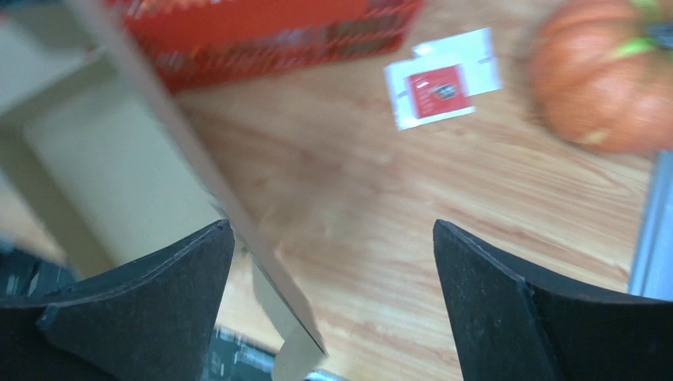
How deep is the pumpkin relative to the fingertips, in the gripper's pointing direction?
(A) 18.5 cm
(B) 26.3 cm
(B)
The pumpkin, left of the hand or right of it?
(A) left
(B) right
(B)
